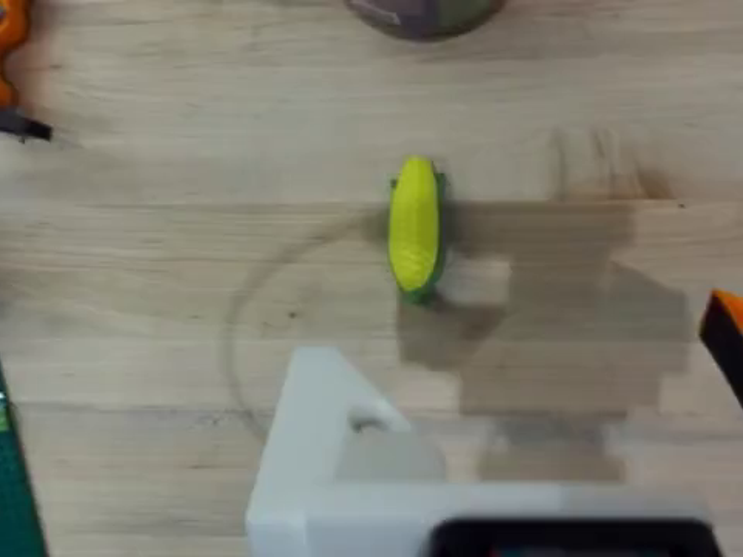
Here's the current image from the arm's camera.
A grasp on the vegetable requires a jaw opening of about three centimetres.
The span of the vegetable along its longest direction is nine centimetres.
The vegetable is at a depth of thirty-five centimetres.
